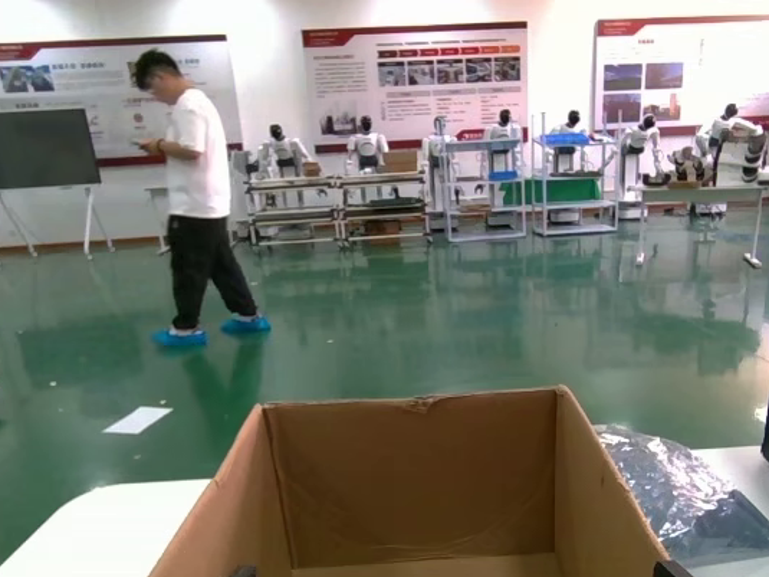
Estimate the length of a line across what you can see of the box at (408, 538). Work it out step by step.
Real size ≈ 24.6 cm
Edge pixels: (174, 538), (656, 538)
Apparent size = 656 − 174 = 482 px
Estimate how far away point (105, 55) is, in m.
6.387
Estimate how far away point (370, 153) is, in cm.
660.9
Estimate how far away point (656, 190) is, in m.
4.672
